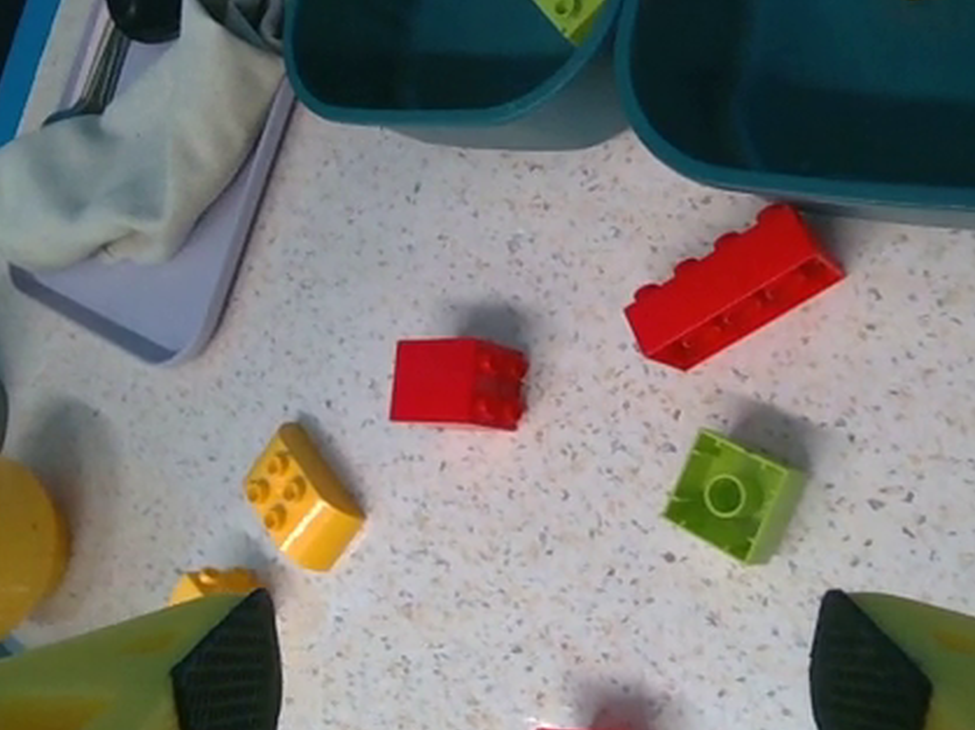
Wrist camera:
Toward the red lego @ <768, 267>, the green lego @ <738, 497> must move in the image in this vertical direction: up.
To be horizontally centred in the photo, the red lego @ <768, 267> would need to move left.
